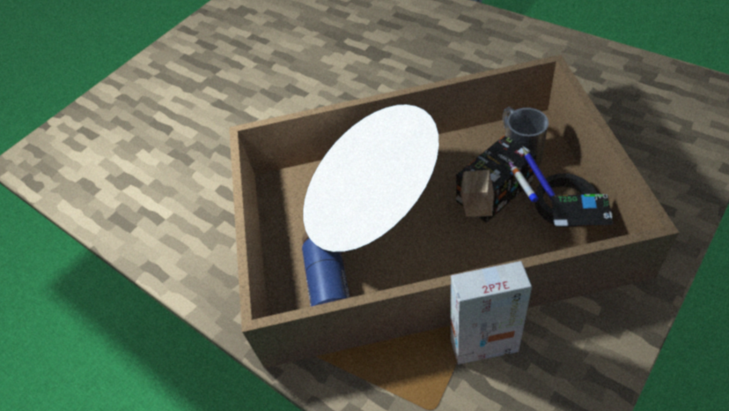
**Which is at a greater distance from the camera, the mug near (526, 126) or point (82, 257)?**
point (82, 257)

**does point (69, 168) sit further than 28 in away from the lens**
yes

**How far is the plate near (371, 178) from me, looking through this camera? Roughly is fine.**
37 in

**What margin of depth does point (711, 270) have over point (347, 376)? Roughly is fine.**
34 in

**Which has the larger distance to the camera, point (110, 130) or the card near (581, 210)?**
point (110, 130)

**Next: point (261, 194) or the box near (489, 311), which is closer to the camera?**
the box near (489, 311)

